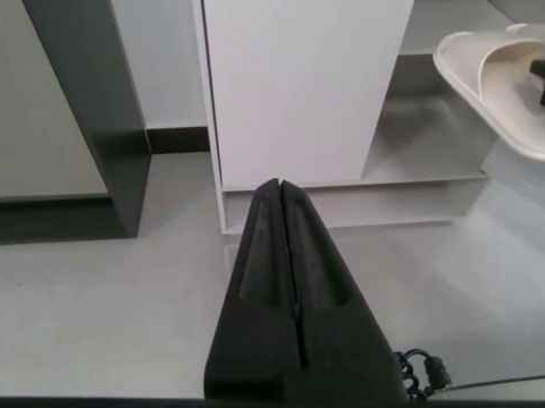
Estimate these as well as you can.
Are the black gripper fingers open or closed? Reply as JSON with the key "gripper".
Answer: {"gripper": "closed"}
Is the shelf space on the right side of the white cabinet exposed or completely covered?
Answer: The shelf space on the right side is exposed.
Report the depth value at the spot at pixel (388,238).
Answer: 72.6 centimetres
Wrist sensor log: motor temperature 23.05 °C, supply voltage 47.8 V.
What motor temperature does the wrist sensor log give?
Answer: The motor temperature is 23.05 °C.
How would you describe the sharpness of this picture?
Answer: The picture is somewhat soft, with little fine detail.
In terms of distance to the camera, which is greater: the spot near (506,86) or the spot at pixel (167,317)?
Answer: The spot at pixel (167,317)
